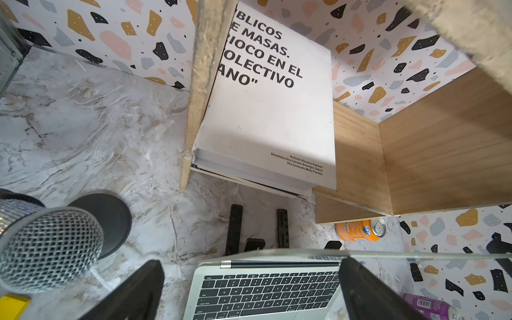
Q: quick check: the round-based stand at (105, 207) left or right of the tool tip
Answer in a sentence.
A: It's left for the round-based stand at (105, 207).
